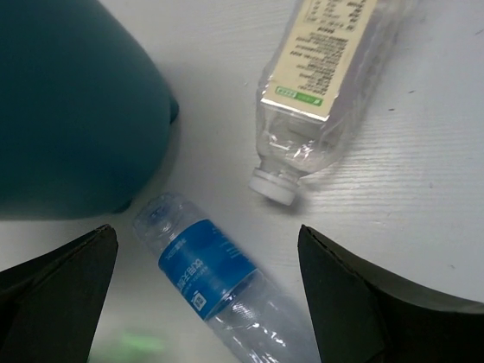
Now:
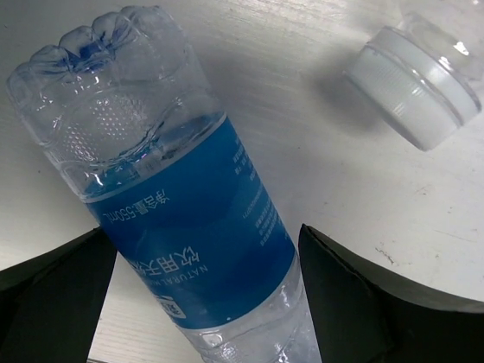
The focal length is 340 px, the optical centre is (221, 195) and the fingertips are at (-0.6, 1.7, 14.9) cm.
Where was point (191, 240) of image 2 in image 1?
[199, 258]
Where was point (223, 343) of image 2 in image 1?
[226, 317]
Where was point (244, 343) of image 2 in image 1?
[236, 313]
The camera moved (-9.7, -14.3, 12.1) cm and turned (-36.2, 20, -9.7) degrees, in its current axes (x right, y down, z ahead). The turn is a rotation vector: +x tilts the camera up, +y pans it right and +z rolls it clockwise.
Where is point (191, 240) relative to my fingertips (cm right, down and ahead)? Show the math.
In image 1: (199, 258)
Lens distortion: small
Corrected for the turn = (199, 258) rotated by (36.2, -20, 9.7) degrees = (67, 7)
Disparity in y = 7 - 240 = -233 px
Pixels from centre = 7 - 195 = -188 px
Depth = (focal length * move down - pixels from centre * move ahead) / disparity = (340 * (-14.3) - (-188) * 12.1) / (-233) = (-4862 - (-2274.8)) / (-233) = -2587.2 / (-233) = 11.1 cm
Right of the camera = (x - centre x) * depth / focal length = (191 - 221) * 11.1 / 340 = -1.0 cm
Down from the camera = (y - centre y) * depth / focal length = (240 - 195) * 11.1 / 340 = 1.5 cm
From the fingertips = (right, down, depth) - fingertips = (-1.0, 1.5, 11.1) - (-0.6, 1.7, 14.9) = (-0.4, -0.2, -3.8) cm
Between the fingers? no
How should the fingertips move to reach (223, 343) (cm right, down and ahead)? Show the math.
In image 1: (226, 317)
Lens distortion: small
Corrected for the turn = (226, 317) rotated by (36.2, -20, 9.7) degrees = (97, 82)
Disparity in y = 82 - 343 = -261 px
Pixels from centre = 82 - 195 = -113 px
Depth = (focal length * move down - pixels from centre * move ahead) / disparity = (340 * (-14.3) - (-113) * 12.1) / (-261) = (-4862 - (-1367.3)) / (-261) = -3494.7 / (-261) = 13.4 cm
Right of the camera = (x - centre x) * depth / focal length = (223 - 221) * 13.4 / 340 = 0.1 cm
Down from the camera = (y - centre y) * depth / focal length = (343 - 195) * 13.4 / 340 = 5.8 cm
From the fingertips = (right, down, depth) - fingertips = (0.1, 5.8, 13.4) - (-0.6, 1.7, 14.9) = (0.7, 4.1, -1.5) cm
Between the fingers? maybe
